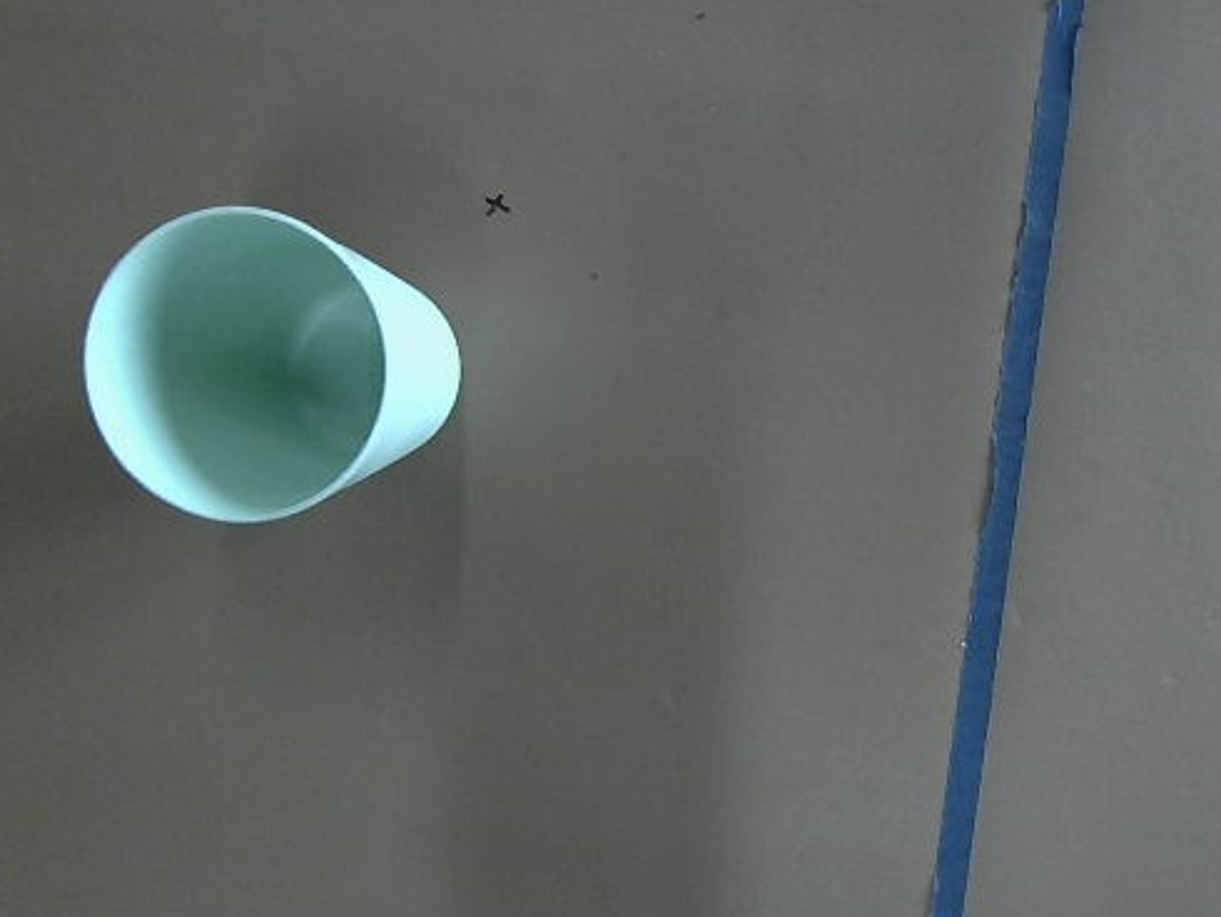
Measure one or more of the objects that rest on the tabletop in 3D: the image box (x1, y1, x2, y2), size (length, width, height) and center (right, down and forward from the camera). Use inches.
1. light green cup: [85, 207, 461, 523]; [3.0, 2.9, 3.1]; [-3.3, -1.0, 13.1] in

